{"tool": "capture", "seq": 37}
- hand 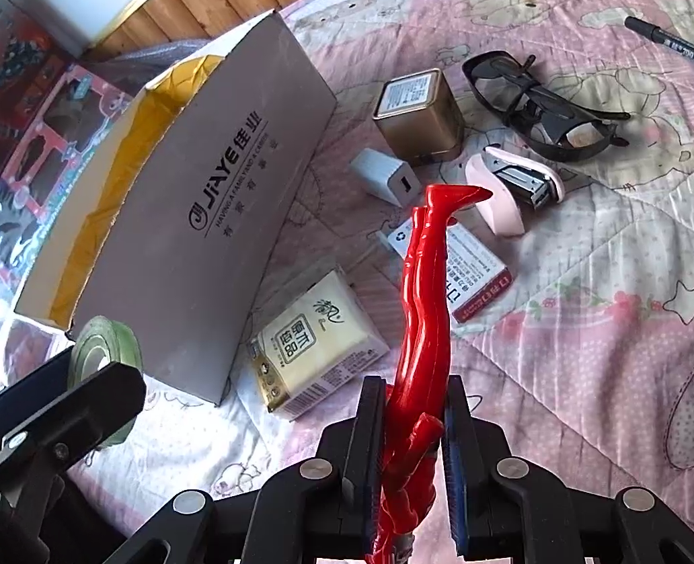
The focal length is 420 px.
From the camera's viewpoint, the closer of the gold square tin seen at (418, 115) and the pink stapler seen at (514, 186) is the pink stapler.
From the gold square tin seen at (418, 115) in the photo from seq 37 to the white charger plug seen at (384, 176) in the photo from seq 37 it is five centimetres.
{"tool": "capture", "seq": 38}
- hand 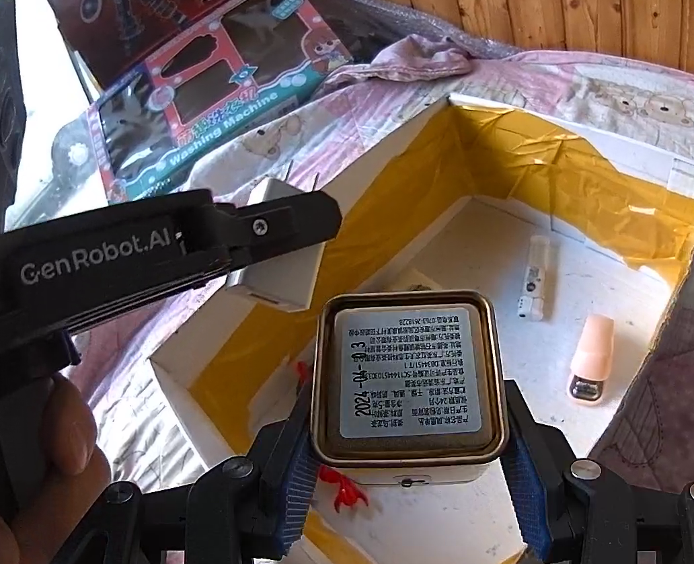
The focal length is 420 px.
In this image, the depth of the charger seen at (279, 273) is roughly fourteen centimetres.
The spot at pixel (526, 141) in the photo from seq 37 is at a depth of twenty-four centimetres.
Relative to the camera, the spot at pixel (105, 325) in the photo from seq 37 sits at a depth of fourteen centimetres.
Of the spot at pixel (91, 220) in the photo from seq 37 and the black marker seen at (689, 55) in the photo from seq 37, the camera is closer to the black marker seen at (689, 55) in the photo from seq 37.
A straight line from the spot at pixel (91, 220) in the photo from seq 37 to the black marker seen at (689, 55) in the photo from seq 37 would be fifty-nine centimetres long.
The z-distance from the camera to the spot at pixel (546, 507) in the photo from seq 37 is six centimetres.
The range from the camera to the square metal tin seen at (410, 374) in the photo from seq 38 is ten centimetres.
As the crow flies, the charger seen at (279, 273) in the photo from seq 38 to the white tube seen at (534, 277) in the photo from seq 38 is twenty-three centimetres.
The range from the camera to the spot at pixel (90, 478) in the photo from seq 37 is thirty-two centimetres.
